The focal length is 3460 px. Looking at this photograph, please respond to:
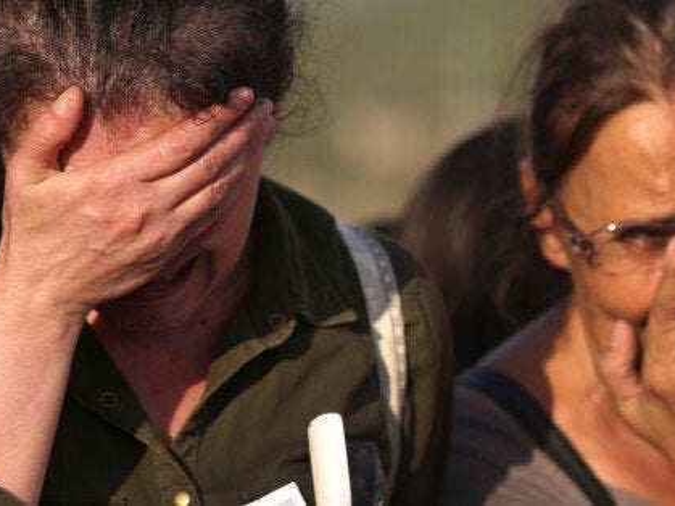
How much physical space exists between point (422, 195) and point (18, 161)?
461 centimetres

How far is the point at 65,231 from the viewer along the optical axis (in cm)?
496

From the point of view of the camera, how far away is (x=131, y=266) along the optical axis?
503 cm

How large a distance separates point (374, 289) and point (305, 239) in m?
0.16

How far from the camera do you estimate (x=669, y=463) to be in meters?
7.42

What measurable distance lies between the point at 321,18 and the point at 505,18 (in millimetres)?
37593

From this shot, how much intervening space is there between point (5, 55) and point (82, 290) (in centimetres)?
36

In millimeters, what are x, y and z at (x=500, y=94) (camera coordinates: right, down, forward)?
(378, -368, 8029)

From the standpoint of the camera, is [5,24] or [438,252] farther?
[438,252]

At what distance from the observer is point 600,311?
7.12 metres

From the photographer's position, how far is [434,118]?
123ft

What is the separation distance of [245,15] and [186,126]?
410mm

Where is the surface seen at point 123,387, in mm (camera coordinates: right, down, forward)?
(-342, 215, 5521)

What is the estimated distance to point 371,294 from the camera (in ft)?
20.1

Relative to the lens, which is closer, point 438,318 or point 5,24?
point 5,24

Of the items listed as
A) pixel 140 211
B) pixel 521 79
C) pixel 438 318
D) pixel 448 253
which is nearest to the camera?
pixel 140 211

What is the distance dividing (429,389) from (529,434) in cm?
90

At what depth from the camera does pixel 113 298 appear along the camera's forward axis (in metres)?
5.13

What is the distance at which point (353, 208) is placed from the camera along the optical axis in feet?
121

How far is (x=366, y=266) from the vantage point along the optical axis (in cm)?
620

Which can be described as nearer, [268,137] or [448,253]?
[268,137]

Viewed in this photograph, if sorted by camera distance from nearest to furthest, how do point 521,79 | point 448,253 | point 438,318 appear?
point 438,318, point 521,79, point 448,253

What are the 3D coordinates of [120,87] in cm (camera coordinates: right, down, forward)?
(-31, -23, 490)
